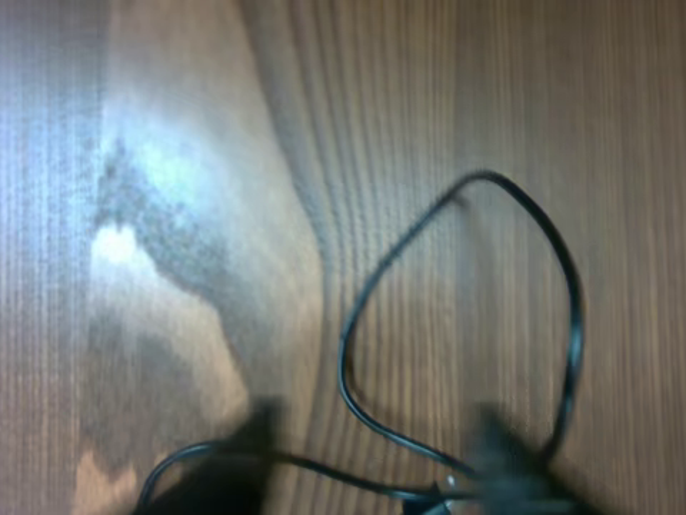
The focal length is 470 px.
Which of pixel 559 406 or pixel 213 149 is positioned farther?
pixel 213 149

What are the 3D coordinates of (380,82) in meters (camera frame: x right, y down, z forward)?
(0.017, -0.076, 0.199)

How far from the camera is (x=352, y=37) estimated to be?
20.1cm

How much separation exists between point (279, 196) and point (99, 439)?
127mm

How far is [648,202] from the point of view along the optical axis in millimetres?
185

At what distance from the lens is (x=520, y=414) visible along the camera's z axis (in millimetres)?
185

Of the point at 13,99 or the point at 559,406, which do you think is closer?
the point at 559,406

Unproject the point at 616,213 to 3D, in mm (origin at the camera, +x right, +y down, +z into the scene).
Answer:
(116, -19, 186)

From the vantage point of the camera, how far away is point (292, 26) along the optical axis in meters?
0.204

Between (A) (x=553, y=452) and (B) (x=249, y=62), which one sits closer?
(A) (x=553, y=452)

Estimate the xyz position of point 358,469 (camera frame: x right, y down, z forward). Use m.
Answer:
(0.006, 0.087, 0.190)

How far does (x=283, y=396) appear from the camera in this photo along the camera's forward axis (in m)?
0.195

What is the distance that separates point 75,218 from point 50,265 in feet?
0.074

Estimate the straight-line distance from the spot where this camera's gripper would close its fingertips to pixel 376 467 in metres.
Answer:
0.108

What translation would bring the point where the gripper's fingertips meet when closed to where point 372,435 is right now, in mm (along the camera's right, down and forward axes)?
(5, 39, 96)

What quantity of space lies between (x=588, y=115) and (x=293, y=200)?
13.2 centimetres

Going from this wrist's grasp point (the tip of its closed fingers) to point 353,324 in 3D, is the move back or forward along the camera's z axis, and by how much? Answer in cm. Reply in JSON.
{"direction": "forward", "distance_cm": 9.9}

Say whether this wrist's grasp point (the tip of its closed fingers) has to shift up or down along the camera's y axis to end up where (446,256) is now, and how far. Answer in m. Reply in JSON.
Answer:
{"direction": "up", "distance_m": 0.034}

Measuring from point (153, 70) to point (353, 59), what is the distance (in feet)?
0.288

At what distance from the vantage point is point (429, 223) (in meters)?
0.193

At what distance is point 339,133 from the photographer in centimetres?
20.0

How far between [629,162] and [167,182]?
19.8cm

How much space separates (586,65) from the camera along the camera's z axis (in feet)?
0.628

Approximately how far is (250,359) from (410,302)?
71 mm

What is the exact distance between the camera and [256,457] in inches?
2.84
